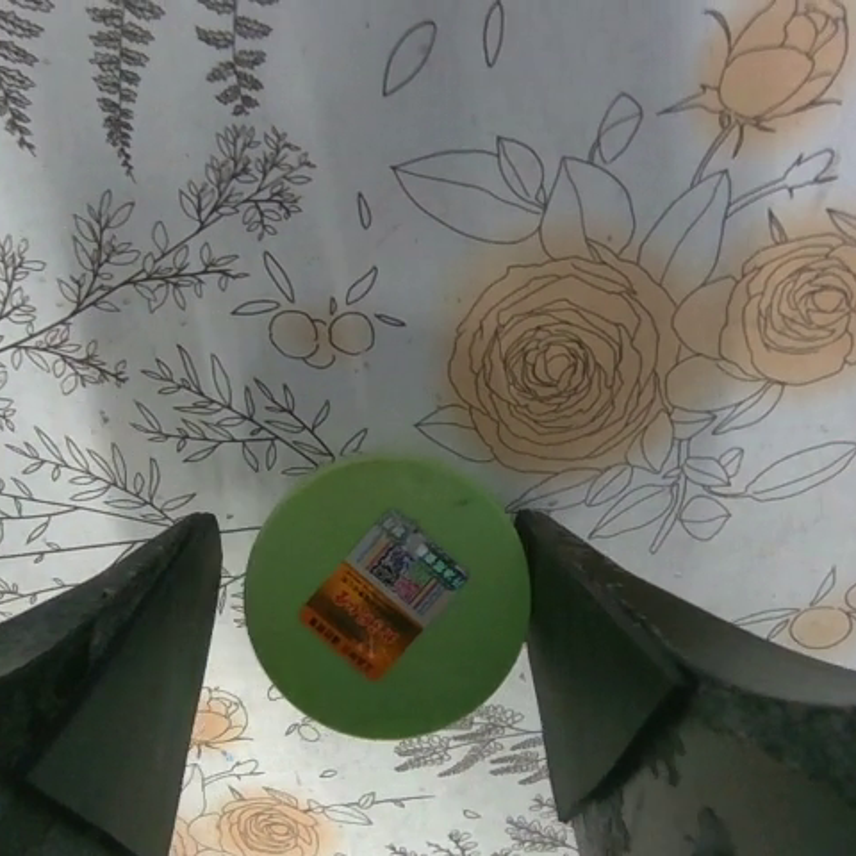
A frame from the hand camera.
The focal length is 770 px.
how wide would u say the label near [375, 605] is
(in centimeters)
1.8cm.

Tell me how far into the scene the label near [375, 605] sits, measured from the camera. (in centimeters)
12.9cm.

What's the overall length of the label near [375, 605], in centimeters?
2.5cm.

